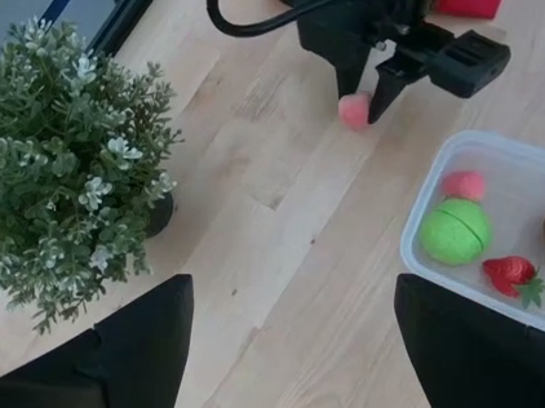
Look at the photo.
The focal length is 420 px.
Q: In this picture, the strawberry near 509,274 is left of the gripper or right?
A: right
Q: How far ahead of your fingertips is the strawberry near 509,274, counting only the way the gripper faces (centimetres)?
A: 18.5 centimeters
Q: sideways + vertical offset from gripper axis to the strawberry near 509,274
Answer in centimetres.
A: right: 17.8 centimeters / down: 8.7 centimeters
